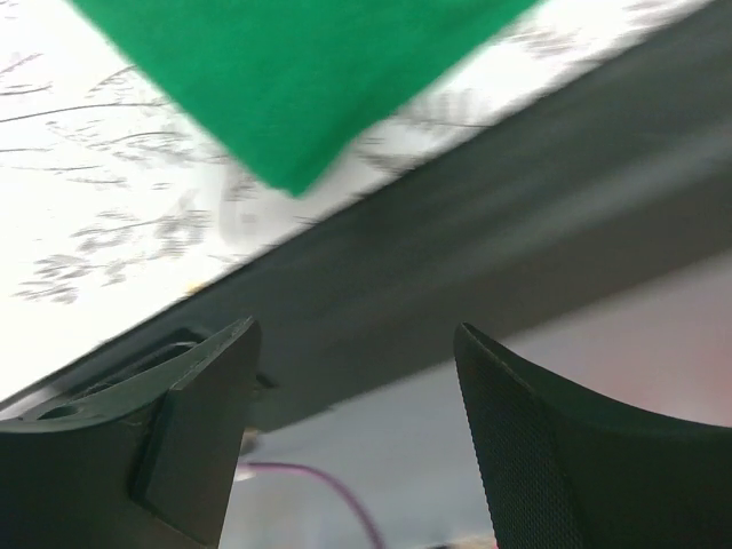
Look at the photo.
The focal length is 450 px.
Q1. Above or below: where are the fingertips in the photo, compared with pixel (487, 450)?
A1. In the photo, the fingertips are above pixel (487, 450).

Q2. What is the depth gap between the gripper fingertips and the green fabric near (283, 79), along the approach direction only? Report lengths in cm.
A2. The fingertips would draw even with the green fabric near (283, 79) after a forward move of 4.8 cm.

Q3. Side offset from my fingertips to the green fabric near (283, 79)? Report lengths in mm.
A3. The TCP must translate sideways to align with the green fabric near (283, 79), by 21 mm left.

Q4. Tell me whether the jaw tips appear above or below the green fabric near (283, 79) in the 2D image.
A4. The jaw tips appear below the green fabric near (283, 79) in the 2D image.

